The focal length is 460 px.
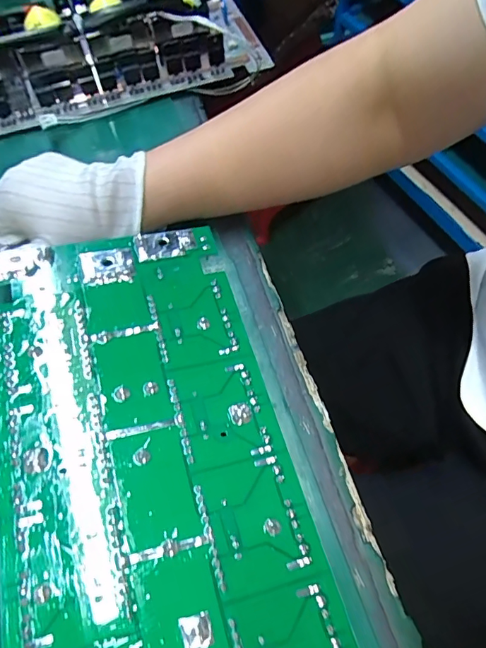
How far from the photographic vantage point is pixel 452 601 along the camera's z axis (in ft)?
1.128

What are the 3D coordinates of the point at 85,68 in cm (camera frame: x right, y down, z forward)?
(-14.2, -22.6, 45.8)

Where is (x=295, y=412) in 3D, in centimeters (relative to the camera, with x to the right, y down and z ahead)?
(3.3, 5.7, 28.6)

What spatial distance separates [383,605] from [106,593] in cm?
14.3

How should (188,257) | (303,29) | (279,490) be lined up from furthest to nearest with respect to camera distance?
(303,29) > (188,257) > (279,490)

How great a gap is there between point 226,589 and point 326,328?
364 mm

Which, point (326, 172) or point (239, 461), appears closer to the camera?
point (239, 461)

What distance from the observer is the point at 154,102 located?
0.478 meters

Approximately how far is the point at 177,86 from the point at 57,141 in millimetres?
125

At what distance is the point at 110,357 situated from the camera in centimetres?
25.5

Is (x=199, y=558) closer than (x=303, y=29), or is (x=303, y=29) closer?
(x=199, y=558)

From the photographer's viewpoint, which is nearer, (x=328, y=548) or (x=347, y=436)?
(x=328, y=548)

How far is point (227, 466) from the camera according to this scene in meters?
0.223

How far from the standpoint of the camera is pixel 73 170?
0.350m

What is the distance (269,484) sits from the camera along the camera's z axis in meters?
0.218

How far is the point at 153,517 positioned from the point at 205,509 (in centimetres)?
2.4

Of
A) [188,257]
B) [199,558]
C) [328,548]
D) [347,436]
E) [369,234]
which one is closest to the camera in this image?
[199,558]

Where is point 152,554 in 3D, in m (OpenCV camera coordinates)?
(-0.040, 0.103, 0.193)

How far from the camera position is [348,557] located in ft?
0.779

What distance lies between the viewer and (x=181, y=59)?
1.533 ft

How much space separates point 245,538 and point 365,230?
116.5cm

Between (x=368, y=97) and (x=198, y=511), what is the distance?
283 millimetres

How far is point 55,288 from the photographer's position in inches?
11.00
